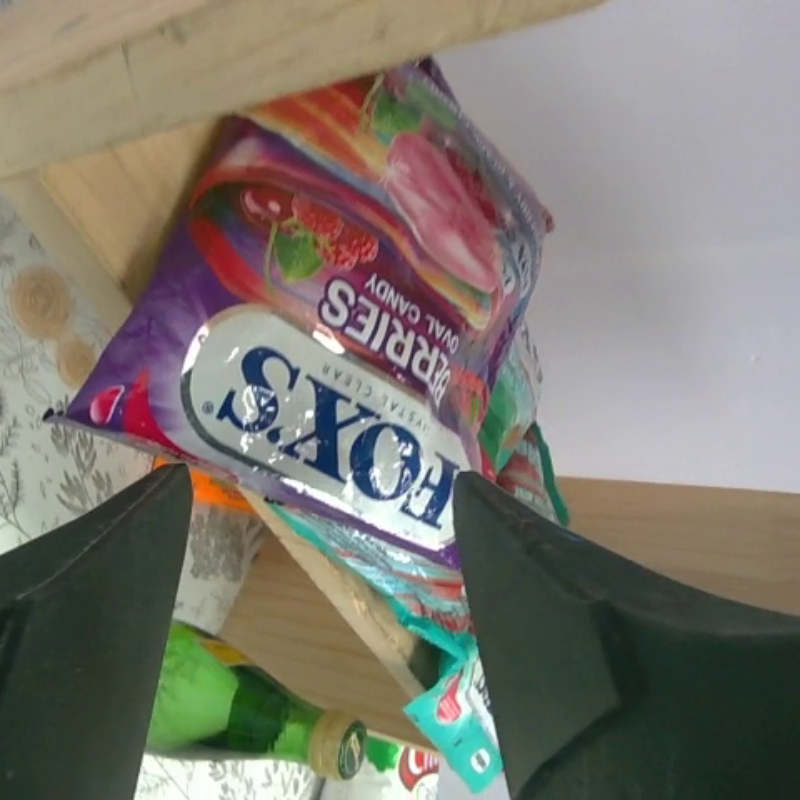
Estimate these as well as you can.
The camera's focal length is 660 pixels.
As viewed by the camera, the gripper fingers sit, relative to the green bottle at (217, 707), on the right.
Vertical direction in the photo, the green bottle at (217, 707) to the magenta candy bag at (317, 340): up.
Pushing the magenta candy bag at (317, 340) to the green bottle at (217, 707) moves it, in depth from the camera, farther
